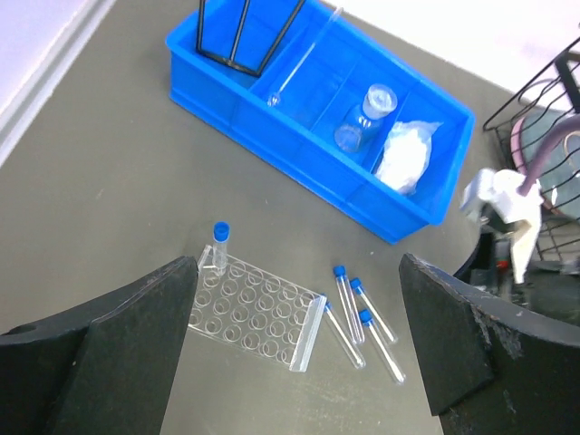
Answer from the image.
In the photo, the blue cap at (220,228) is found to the left of the gripper.
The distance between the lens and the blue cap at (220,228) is 0.30 meters.
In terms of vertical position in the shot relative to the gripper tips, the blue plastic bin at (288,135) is further up.
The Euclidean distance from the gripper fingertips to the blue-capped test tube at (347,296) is 0.27 meters.
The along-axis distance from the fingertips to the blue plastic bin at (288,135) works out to 0.23 meters.
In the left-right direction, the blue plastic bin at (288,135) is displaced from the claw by 0.01 meters left.
